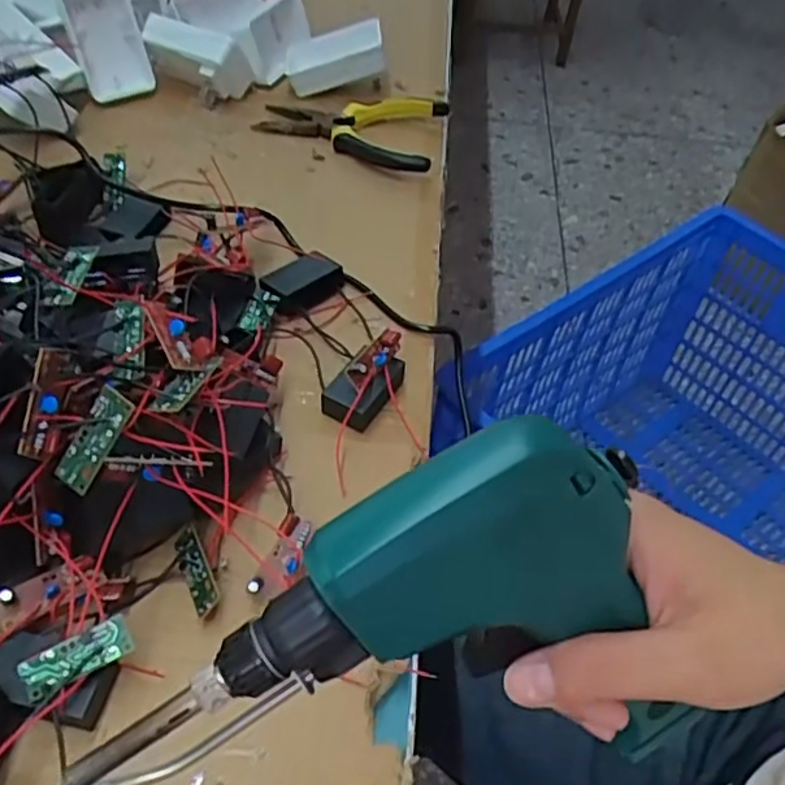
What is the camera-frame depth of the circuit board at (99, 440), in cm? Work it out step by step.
Edges: (121, 393), (67, 486)
True size across the line of sight ≈ 4.4 cm
Apparent size = √((121 − 67)² + (486 − 393)²) = 108 px
Focal length ≈ 740 px
Distance from the camera = focal length × true size ÷ apparent size = 740 × 4.4 ÷ 108 = 30.1 cm
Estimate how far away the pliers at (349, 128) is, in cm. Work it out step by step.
Edges: (266, 110), (449, 110)
True size across the line of sight ≈ 15.2 cm
Apparent size = 449 − 266 = 183 px
Distance from the camera = focal length × true size ÷ apparent size = 740 × 15.2 ÷ 183 = 61.5 cm
